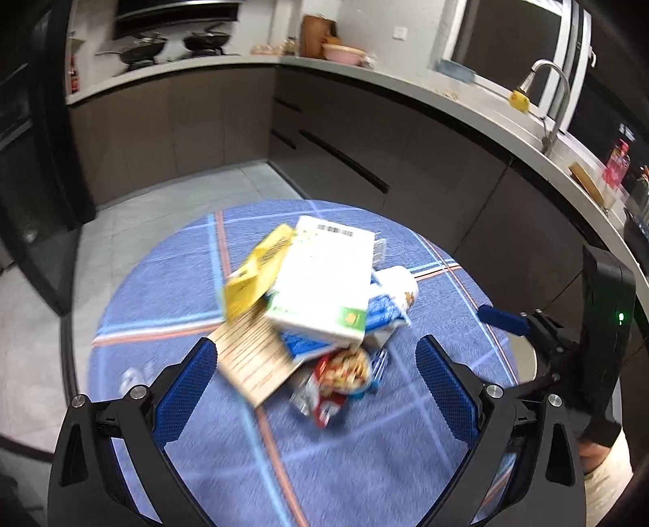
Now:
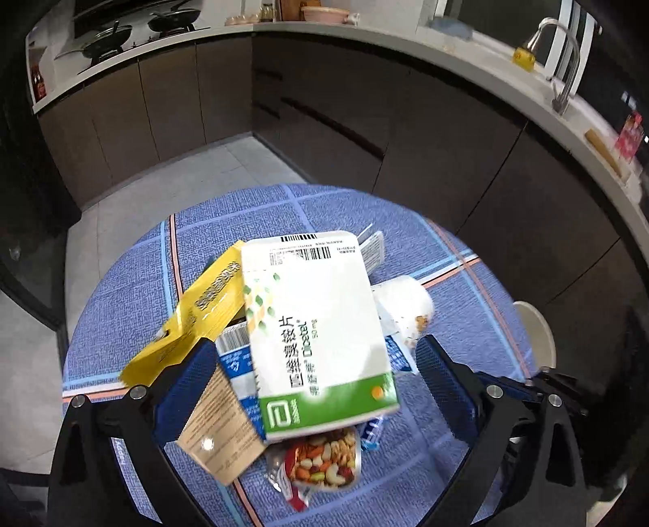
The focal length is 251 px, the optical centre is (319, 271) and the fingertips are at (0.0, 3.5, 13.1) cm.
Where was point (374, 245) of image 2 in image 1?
[379, 245]
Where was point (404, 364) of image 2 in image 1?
[397, 315]
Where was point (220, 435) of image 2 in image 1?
[259, 357]
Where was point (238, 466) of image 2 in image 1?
[269, 387]
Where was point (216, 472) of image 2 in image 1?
[251, 391]
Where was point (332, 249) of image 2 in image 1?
[353, 232]
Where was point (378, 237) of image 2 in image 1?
[383, 241]
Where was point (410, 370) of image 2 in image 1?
[402, 320]
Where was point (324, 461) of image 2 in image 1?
[343, 373]
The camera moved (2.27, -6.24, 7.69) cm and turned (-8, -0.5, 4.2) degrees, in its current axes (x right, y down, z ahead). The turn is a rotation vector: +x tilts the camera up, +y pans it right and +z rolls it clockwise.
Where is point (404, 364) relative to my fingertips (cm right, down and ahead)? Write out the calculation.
Same point in image 1: (397, 315)
Lens distortion: too large to triangulate
Depth ≈ 15.3 cm
Right of the camera ≈ 5.7 cm
Down from the camera ≈ 6.2 cm
From the fingertips = (right, down, depth) - fingertips = (5.7, 6.2, 15.3) - (0.0, 3.5, 13.1) = (5.7, 2.7, 2.2) cm
Would the fingertips close on that exact spot? no
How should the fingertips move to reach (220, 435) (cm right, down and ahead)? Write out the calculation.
Same point in image 1: (259, 357)
Lens distortion: too large to triangulate
Depth ≈ 12.9 cm
Right of the camera ≈ -6.5 cm
Down from the camera ≈ 10.7 cm
From the fingertips = (right, down, depth) - fingertips = (-6.5, 10.7, 12.9) - (0.0, 3.5, 13.1) = (-6.5, 7.2, -0.2) cm
Would the fingertips close on that exact spot? no
